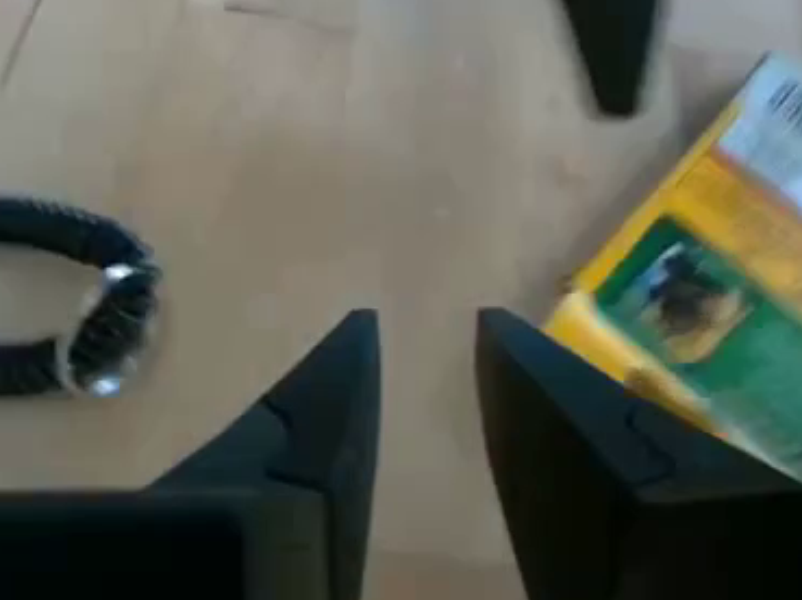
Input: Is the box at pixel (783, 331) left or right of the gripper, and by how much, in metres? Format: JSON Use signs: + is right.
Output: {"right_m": 0.076}
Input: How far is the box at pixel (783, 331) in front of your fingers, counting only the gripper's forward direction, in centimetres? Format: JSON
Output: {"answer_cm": 3.6}
